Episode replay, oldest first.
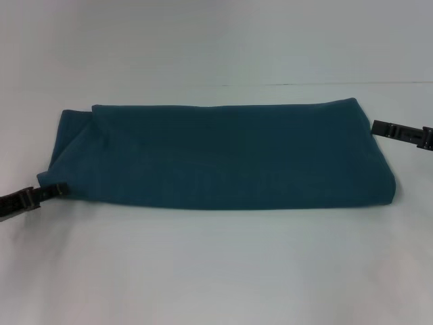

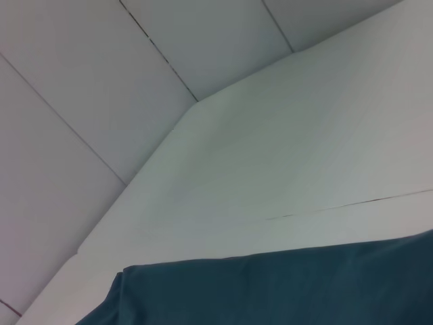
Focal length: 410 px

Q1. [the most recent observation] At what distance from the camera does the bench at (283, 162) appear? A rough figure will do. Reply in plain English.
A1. Its depth is about 62 cm.

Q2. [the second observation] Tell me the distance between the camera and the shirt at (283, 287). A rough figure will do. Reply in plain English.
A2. Roughly 42 cm from the viewpoint.

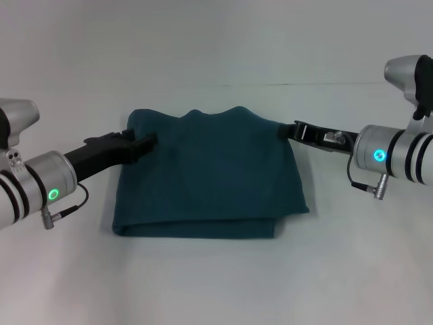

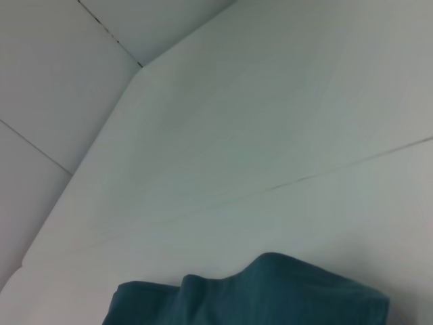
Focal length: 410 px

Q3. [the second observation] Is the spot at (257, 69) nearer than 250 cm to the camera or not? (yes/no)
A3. Yes.

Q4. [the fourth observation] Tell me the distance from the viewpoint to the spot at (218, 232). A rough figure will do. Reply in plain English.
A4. Approximately 41 cm.

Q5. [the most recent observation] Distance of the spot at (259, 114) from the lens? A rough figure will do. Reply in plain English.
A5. It's about 51 cm away.

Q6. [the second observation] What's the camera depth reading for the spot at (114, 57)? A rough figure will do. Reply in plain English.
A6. 109 cm, roughly.

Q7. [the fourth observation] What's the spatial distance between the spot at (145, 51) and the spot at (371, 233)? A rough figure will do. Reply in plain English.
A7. It's about 89 cm.

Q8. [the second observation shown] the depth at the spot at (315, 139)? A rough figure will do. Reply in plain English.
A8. The depth is 62 cm.

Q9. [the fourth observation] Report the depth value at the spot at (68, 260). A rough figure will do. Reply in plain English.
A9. Estimated at 61 cm.

